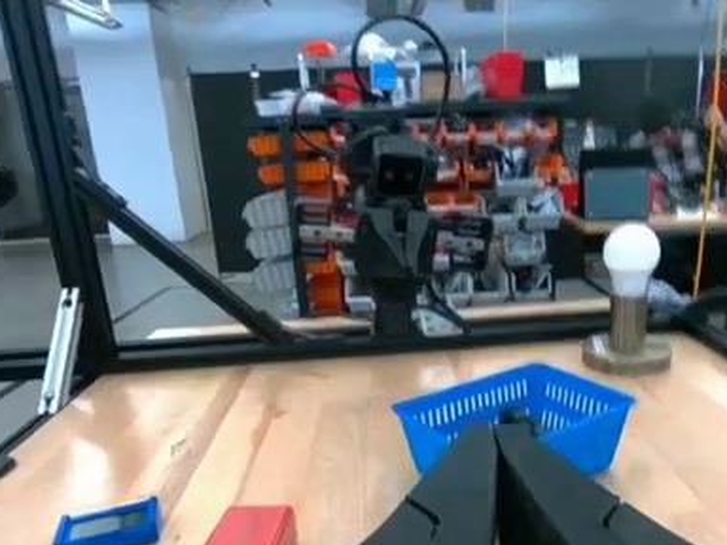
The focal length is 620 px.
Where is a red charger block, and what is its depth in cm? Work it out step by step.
Pixel: (252, 538)
Endpoints: (209, 539), (294, 539)
Apparent span = 294 - 209 = 85 px
Real span ≈ 5.0 cm
Depth = focal length * real span / apparent span = 620 * 5.0 / 85 = 36.5 cm
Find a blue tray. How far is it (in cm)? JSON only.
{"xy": [585, 441], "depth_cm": 42.9}
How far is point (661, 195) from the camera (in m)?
2.259
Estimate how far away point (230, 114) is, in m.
3.812
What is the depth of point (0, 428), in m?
2.528
